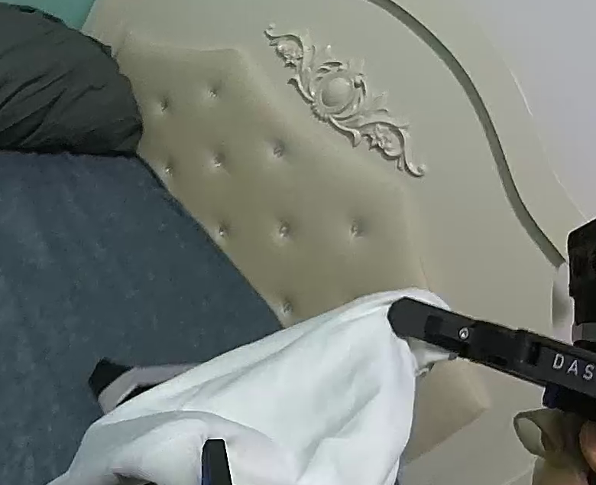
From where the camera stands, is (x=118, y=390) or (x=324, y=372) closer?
(x=324, y=372)

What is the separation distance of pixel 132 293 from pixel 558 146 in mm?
679

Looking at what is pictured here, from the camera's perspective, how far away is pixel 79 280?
2.118ft

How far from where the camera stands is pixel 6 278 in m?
0.567

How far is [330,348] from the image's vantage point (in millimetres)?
178

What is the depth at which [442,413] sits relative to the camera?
69.6 centimetres

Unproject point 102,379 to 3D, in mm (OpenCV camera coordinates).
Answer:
(-239, 168, 527)

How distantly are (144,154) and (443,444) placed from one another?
822 millimetres

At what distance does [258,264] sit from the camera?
85.8 cm

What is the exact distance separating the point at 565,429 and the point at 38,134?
89.1 centimetres

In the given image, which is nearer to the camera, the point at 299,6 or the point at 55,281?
the point at 55,281

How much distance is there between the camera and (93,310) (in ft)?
2.034

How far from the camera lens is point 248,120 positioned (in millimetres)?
844

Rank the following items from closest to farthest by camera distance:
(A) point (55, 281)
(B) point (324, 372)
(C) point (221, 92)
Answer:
(B) point (324, 372) → (A) point (55, 281) → (C) point (221, 92)

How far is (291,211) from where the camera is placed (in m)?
0.815

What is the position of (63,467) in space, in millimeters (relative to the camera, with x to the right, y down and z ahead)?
(-251, 244, 426)

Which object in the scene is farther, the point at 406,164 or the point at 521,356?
the point at 406,164

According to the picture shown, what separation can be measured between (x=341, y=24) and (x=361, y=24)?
0.036 meters

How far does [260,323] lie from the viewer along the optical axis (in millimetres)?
796

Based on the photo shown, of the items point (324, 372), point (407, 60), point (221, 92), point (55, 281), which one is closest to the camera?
point (324, 372)

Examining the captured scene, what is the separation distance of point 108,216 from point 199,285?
0.206m

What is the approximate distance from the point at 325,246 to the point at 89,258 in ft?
1.266

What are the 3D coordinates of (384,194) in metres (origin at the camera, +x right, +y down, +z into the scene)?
(0.138, -0.077, 0.736)
